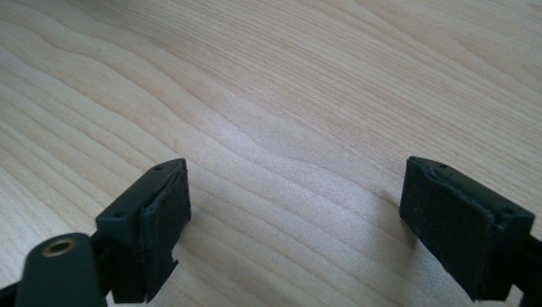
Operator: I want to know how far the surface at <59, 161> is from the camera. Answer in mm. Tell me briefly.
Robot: The depth of the surface at <59, 161> is 113 millimetres.
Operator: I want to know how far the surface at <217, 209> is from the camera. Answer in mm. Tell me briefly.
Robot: The depth of the surface at <217, 209> is 104 millimetres.
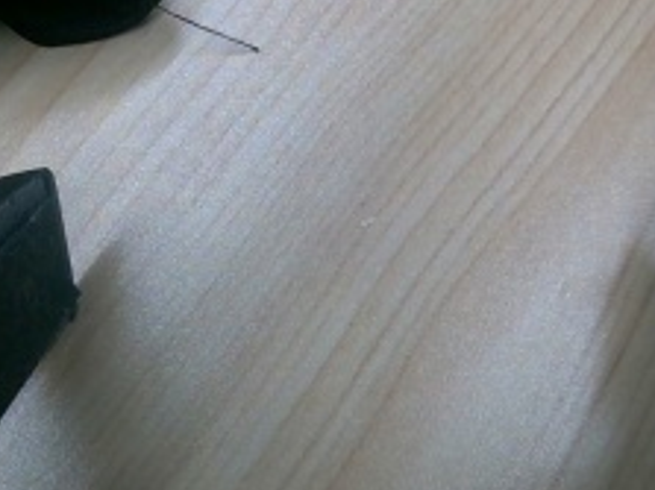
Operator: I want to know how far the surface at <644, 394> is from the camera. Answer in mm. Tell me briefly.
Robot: The depth of the surface at <644, 394> is 90 millimetres.
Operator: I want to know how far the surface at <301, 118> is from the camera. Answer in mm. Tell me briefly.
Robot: The depth of the surface at <301, 118> is 105 millimetres.
